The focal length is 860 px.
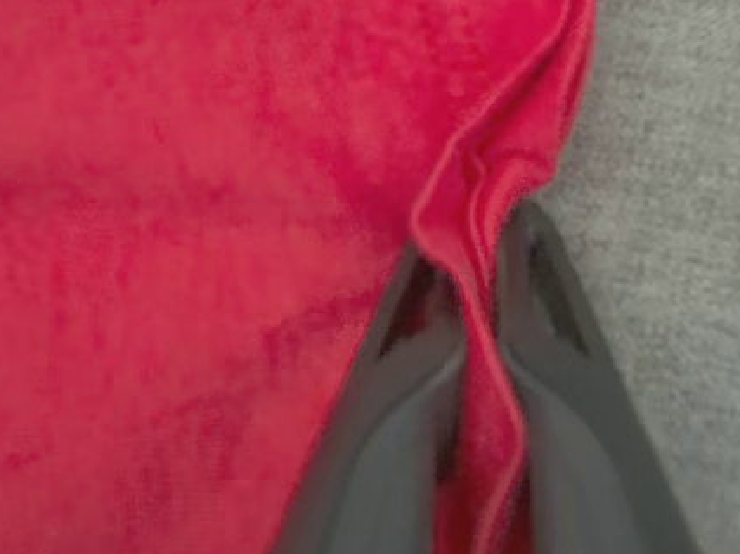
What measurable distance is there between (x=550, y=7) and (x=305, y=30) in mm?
29

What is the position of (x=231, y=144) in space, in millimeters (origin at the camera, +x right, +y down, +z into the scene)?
(-16, -15, 98)

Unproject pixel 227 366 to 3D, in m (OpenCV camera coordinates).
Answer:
(-0.015, 0.009, 0.094)

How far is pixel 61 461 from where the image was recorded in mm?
95

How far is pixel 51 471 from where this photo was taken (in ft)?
0.31

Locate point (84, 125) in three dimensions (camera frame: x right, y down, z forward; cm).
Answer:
(-3.3, -1.8, 10.1)

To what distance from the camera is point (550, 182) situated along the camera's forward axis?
0.302 feet

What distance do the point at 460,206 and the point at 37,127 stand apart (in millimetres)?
51

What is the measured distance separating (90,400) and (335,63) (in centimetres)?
4.5

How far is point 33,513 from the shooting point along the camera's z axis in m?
0.10

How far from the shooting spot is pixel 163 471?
93 millimetres

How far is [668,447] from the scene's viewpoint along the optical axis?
86 millimetres

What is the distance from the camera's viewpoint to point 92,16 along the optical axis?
4.09 inches

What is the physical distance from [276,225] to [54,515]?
0.04m

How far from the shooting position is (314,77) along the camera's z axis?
0.10 m

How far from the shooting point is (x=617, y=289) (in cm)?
8.9
